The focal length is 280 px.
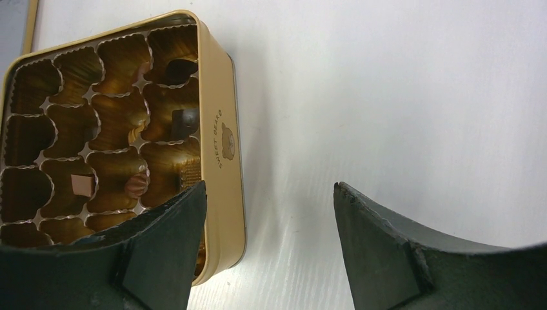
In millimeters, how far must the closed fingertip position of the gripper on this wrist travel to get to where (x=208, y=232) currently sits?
50

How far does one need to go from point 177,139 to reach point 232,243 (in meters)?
0.09

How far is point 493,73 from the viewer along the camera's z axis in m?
0.19

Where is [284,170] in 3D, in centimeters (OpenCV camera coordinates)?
(0.9, 1.2, 22.0)

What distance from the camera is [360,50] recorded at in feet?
0.72

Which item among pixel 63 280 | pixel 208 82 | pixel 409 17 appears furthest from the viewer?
pixel 409 17

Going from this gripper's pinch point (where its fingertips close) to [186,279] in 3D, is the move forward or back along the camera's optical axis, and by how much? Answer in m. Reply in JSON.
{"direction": "back", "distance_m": 0.037}

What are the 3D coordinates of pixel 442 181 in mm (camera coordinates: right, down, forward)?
(117, 17, 191)

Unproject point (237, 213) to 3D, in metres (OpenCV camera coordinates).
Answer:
(-0.026, 0.044, 0.213)

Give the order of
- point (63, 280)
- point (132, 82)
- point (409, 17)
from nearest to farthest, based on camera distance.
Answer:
point (63, 280)
point (409, 17)
point (132, 82)

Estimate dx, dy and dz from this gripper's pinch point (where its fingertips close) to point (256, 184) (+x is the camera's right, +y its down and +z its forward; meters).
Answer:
(-0.011, 0.006, 0.075)

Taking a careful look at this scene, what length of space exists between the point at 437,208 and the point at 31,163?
31.6 cm

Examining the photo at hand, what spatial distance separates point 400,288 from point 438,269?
2.0cm

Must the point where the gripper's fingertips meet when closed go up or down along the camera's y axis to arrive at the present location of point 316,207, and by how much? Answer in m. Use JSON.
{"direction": "down", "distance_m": 0.022}

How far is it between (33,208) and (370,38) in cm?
30.5

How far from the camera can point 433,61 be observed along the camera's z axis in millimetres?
206

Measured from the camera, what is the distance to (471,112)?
193mm

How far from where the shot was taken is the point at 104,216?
20.2 centimetres

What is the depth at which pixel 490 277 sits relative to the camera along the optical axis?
4.7 centimetres

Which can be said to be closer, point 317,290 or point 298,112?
point 317,290

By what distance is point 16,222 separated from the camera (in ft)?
0.71

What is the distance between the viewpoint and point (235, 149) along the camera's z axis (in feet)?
0.74

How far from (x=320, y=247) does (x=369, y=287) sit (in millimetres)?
111

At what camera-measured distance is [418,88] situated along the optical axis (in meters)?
0.20

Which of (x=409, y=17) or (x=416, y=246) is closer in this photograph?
(x=416, y=246)

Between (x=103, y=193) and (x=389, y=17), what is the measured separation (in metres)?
0.26

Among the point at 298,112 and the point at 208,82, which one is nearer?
the point at 208,82
